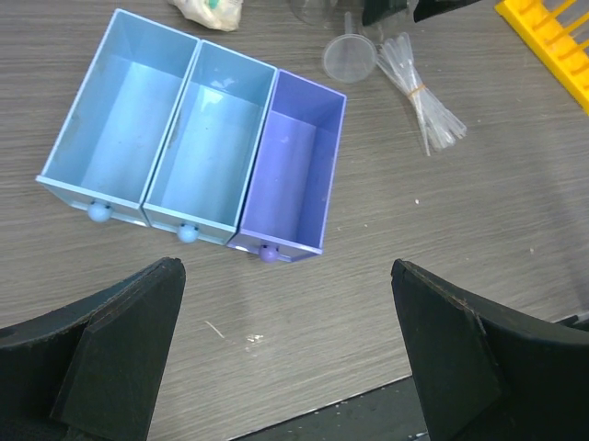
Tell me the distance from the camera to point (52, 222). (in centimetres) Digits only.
32.3
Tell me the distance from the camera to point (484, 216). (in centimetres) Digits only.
47.3
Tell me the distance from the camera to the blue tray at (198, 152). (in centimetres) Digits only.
37.4
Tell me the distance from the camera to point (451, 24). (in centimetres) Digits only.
53.3
